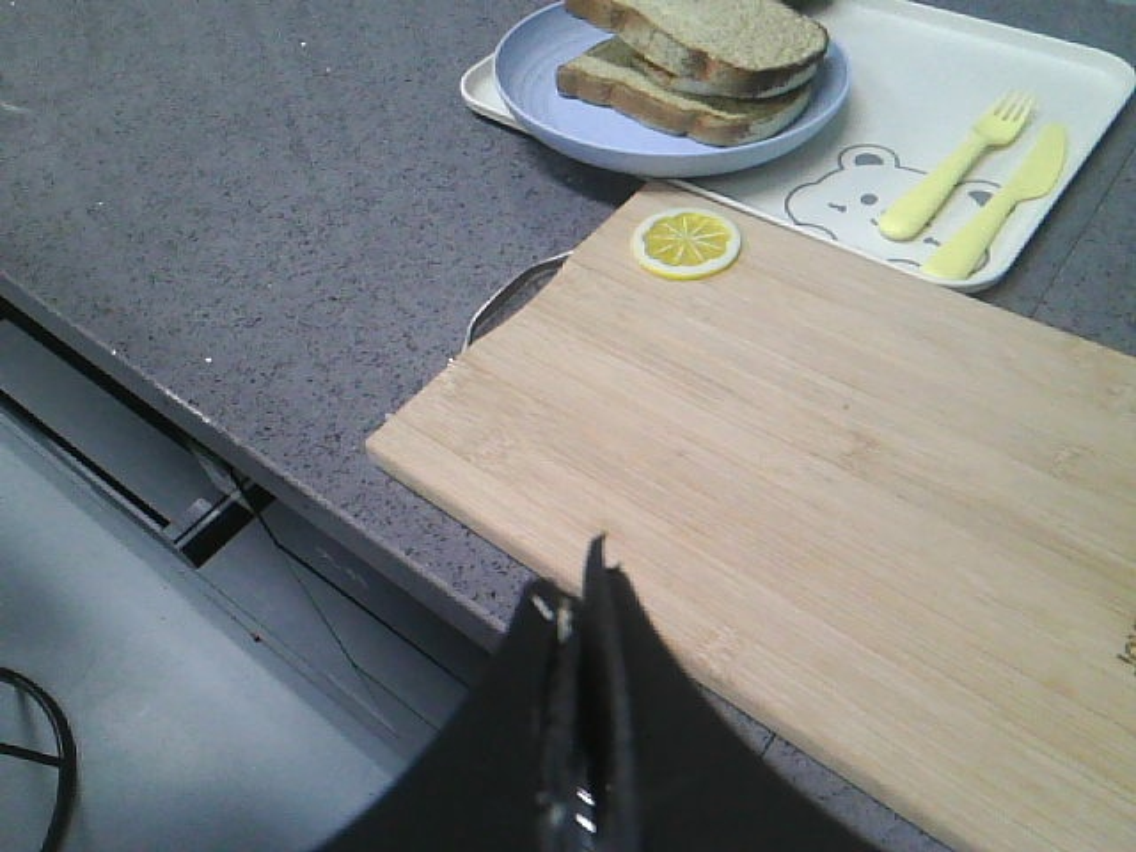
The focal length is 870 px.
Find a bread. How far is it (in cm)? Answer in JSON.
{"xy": [606, 78], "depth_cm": 55.2}
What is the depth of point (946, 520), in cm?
35.2
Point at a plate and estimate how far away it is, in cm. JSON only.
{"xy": [538, 39], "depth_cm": 59.7}
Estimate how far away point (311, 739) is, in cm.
115.8
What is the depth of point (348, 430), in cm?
43.0
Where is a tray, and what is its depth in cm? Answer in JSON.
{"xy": [929, 66], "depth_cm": 58.9}
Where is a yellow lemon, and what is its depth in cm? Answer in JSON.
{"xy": [684, 244], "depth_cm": 46.9}
